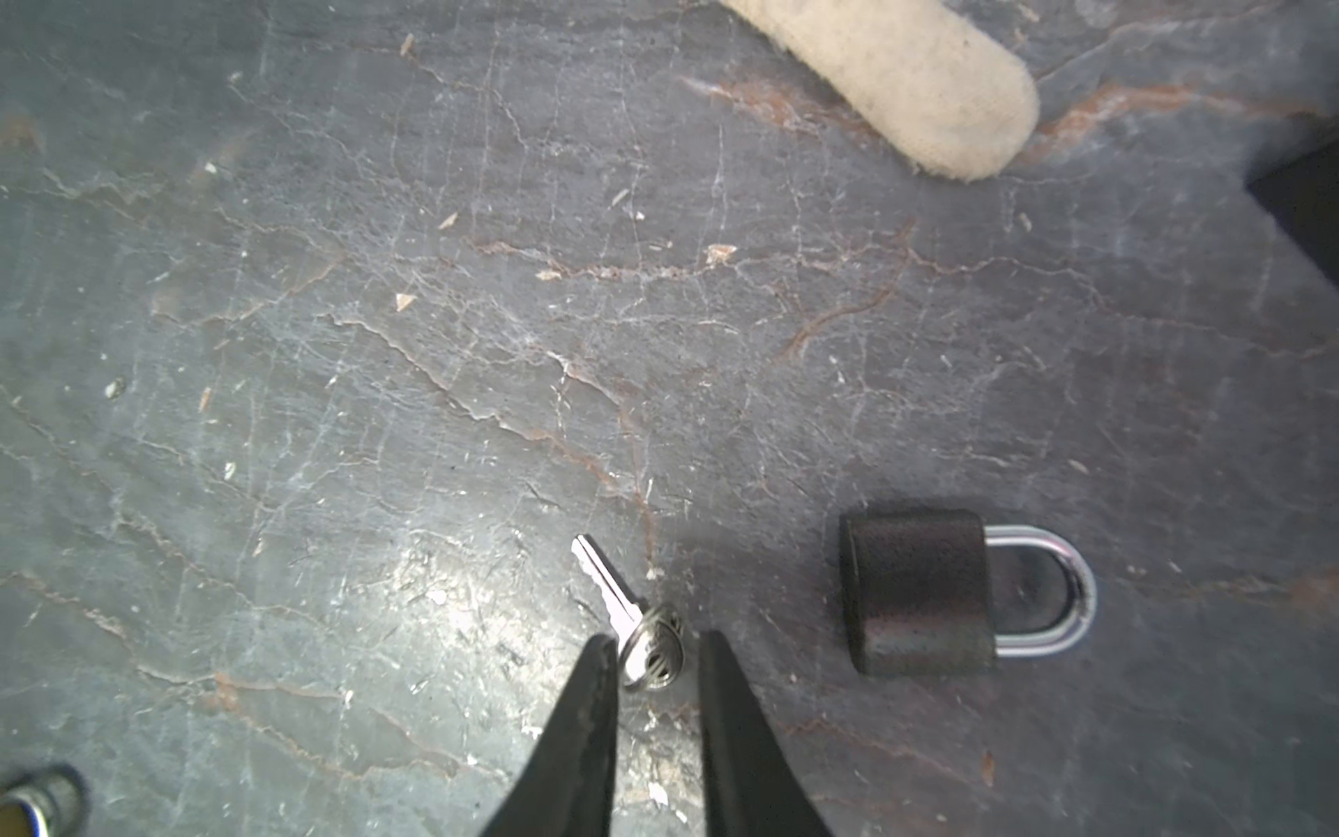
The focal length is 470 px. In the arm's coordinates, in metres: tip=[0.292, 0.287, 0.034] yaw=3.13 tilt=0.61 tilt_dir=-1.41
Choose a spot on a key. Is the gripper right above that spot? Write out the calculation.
Key: pixel (648, 629)
Going straight down, the gripper lands at: (662, 637)
Gap right in the image ~ -0.003 m
Gap up in the image ~ 0.002 m
Image right, in the arm's axes = (cos(yaw), sin(yaw)) = (cos(3.13), sin(3.13)) = (-1.000, 0.012)
Image up, in the arm's axes = (-sin(yaw), cos(yaw)) = (-0.012, -1.000)
Move = gap right * image right + gap up * image up = -0.003 * (-1.000, 0.012) + 0.002 * (-0.012, -1.000) = (0.003, -0.002) m
New position = tip + move = (0.292, 0.287) + (0.003, -0.002) = (0.295, 0.285) m
Distance to move = sqrt(0.003**2 + (-0.002)**2) = 0.004 m
Lined up (within 0.02 m)? 0.004 < 0.02, so yes
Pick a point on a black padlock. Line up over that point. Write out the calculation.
Black padlock: pixel (913, 556)
Going straight down, the gripper lands at: (662, 637)
Gap right in the image ~ 0.056 m
Gap up in the image ~ 0.020 m
Image right, in the arm's axes = (cos(yaw), sin(yaw)) = (cos(3.13), sin(3.13)) = (-1.000, 0.012)
Image up, in the arm's axes = (-sin(yaw), cos(yaw)) = (-0.012, -1.000)
Move = gap right * image right + gap up * image up = 0.056 * (-1.000, 0.012) + 0.020 * (-0.012, -1.000) = (-0.056, -0.019) m
New position = tip + move = (0.292, 0.287) + (-0.056, -0.019) = (0.236, 0.268) m
Distance to move = sqrt((-0.056)**2 + (-0.019)**2) = 0.059 m
Lined up before the move (within 0.02 m)? 0.059 >= 0.02, so no
